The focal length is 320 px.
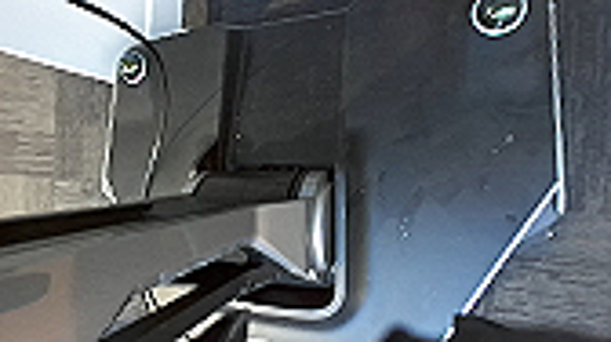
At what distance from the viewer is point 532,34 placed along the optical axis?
1.166 ft

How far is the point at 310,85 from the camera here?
0.482 meters

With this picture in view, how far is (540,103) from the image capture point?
1.142 feet

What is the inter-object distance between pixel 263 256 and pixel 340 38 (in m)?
0.358

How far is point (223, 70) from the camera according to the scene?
0.502m

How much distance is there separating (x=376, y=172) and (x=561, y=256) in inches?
16.99

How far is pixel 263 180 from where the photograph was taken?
37.4 centimetres

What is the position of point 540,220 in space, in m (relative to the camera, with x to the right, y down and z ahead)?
(0.265, 0.050, 0.345)

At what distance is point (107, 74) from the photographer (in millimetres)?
596

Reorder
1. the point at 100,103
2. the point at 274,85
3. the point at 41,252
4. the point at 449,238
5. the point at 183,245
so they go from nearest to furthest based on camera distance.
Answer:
the point at 41,252 < the point at 183,245 < the point at 449,238 < the point at 274,85 < the point at 100,103

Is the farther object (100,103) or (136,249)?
(100,103)

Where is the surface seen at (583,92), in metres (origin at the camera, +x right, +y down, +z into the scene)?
(0.505, -0.143, 0.556)

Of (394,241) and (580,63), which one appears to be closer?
(394,241)

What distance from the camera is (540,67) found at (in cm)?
35.1

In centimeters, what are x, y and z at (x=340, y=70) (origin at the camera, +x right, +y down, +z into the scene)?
(6.4, -15.2, 47.0)

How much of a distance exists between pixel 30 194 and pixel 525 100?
1342 millimetres

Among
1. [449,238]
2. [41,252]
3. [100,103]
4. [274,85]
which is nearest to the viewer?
[41,252]

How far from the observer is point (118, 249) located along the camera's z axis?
0.142 metres

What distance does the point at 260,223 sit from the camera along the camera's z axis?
0.261 metres

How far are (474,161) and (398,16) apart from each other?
0.211 meters

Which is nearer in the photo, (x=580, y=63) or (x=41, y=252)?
(x=41, y=252)

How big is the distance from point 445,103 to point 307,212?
0.216 m

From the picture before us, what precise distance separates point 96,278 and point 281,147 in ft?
1.177
